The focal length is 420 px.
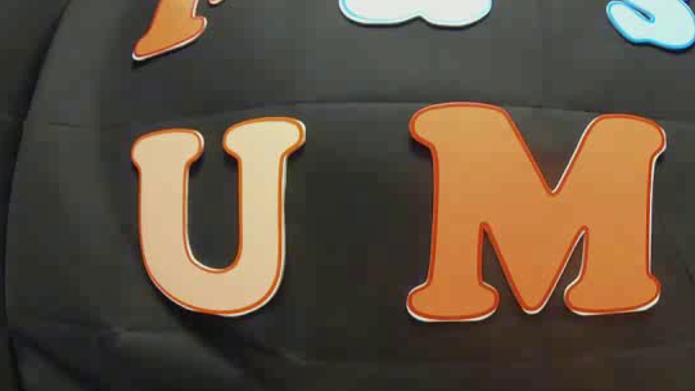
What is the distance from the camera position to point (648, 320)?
0.415 meters

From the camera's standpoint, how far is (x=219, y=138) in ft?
1.850

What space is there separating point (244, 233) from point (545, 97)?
443mm

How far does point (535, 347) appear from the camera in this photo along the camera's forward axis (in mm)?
448

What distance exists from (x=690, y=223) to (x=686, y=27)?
0.368m

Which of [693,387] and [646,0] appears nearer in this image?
[693,387]

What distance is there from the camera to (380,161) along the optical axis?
1.668 ft

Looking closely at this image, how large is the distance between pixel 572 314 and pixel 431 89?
1.247ft

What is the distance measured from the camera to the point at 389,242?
0.491 meters

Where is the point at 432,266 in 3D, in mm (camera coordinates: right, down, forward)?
(100, 97, 475)

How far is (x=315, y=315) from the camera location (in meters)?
0.508

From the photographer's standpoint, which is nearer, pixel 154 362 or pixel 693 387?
pixel 693 387

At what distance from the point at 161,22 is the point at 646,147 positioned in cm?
81.7

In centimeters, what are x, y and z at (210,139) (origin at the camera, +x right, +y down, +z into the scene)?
(-20.3, -9.1, 56.7)

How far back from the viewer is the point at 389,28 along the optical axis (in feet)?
1.732

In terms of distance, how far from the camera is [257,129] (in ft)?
1.789

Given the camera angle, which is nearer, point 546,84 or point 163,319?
point 546,84

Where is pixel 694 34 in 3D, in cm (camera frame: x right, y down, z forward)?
(52.4, -31.5, 42.7)

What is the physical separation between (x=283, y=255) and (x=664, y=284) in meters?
0.516

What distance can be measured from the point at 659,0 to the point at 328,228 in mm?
657

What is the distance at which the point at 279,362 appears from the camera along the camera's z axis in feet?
1.710
